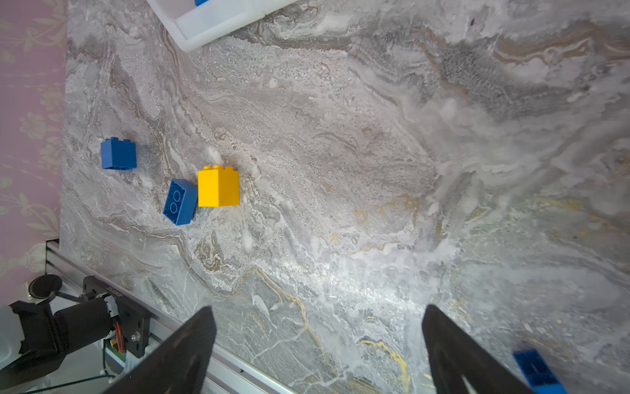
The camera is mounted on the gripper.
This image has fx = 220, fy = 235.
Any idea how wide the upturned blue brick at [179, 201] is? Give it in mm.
42
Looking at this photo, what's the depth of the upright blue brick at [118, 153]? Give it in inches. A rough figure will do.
13
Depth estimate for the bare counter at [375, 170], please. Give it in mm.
201
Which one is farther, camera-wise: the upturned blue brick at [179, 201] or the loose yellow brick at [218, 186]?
upturned blue brick
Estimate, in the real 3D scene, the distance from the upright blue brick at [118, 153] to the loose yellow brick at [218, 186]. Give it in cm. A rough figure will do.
23
